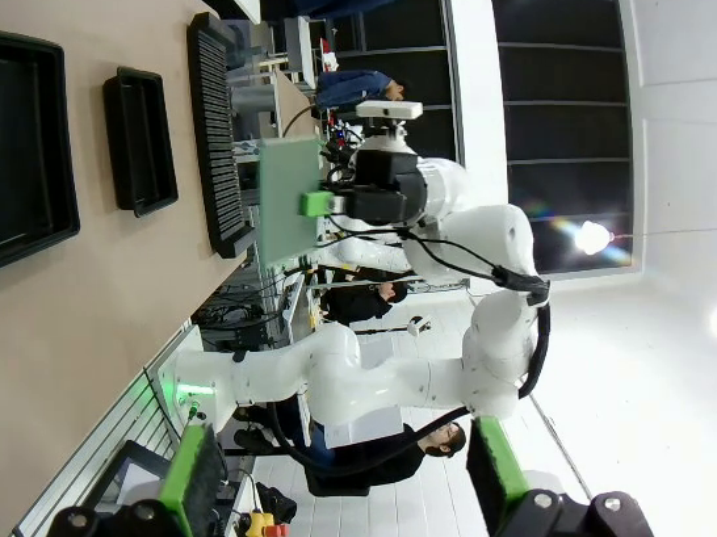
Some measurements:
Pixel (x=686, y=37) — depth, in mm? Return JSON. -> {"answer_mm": 3911}
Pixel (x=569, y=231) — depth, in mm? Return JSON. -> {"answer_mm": 5785}
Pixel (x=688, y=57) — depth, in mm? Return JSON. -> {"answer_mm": 3955}
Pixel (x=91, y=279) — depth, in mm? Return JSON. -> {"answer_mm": 466}
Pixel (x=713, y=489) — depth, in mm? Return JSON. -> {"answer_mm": 2335}
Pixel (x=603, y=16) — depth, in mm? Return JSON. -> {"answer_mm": 4938}
